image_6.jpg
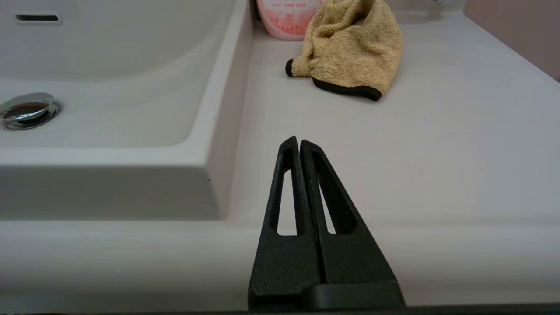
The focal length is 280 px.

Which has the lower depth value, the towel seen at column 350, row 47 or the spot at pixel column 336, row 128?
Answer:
The spot at pixel column 336, row 128.
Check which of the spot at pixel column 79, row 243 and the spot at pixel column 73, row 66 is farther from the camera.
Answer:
The spot at pixel column 73, row 66 sits farther back.
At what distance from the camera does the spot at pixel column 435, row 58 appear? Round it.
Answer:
15 inches.
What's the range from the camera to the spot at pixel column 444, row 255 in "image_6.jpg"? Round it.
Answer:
I'd estimate 7 inches.
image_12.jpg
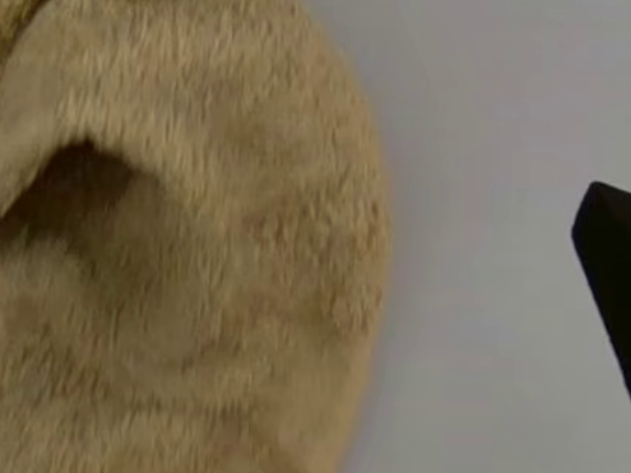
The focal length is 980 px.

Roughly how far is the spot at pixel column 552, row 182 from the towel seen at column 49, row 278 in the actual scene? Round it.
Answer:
About 5 inches, straight-line.
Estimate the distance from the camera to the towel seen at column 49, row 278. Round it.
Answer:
Roughly 6 inches from the viewpoint.
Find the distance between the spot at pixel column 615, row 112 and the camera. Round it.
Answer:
Close to 9 inches.
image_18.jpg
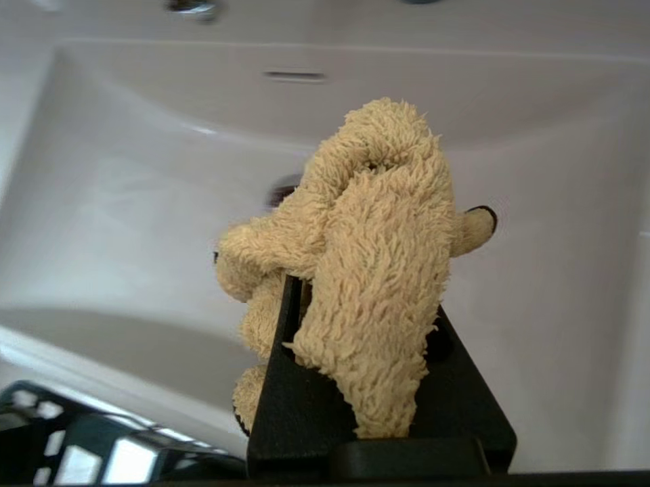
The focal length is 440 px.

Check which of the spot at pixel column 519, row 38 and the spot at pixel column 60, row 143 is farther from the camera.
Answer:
The spot at pixel column 60, row 143, I'd say.
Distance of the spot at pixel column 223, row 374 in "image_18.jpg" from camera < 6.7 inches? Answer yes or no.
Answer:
no
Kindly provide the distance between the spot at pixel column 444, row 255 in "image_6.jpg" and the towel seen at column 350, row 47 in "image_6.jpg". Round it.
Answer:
That's roughly 9 inches.
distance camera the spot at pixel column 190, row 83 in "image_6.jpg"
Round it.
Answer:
Somewhere near 15 inches.
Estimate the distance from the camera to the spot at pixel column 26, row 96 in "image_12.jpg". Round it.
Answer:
Close to 5 inches.
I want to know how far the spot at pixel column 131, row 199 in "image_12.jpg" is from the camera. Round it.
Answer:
Looks like 5 inches.
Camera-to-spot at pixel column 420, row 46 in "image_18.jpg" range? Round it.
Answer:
About 14 inches.
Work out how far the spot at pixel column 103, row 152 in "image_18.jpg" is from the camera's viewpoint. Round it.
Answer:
21 inches.
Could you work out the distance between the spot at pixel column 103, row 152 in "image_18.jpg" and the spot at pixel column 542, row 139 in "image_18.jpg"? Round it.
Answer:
Around 19 inches.
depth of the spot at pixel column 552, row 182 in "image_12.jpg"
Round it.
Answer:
Looks like 9 inches.
